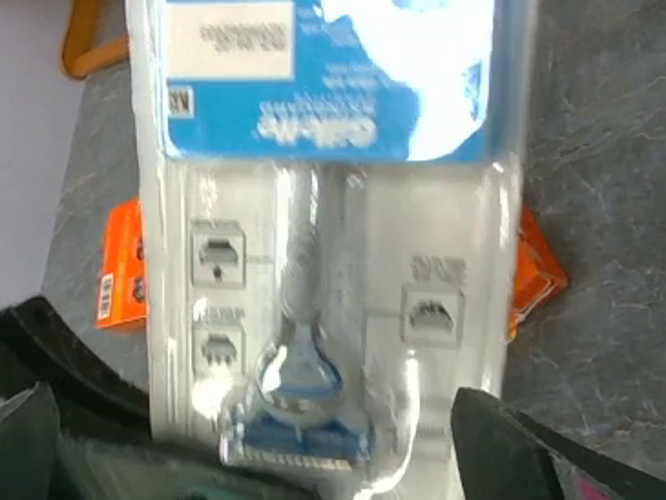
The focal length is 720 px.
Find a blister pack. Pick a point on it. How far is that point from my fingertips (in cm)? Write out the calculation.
Where the fingertips would meet: pixel (253, 408), depth ~ 14.9 cm
Blister pack: pixel (333, 19), depth ~ 16.2 cm
Ahead = object depth - fingertip depth = 16.2 - 14.9 = 1.3 cm
Right of the fingertips ~ 1.8 cm
Down from the fingertips ~ -8.7 cm
Total distance = sqrt(ahead**2 + right**2 + down**2) = sqrt(1.3**2 + 1.8**2 + (-8.7)**2) = 9.0 cm
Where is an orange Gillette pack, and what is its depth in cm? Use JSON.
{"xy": [123, 274], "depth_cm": 54.1}
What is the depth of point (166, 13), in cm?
17.1
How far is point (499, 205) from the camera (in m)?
0.176
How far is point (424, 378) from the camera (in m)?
0.194
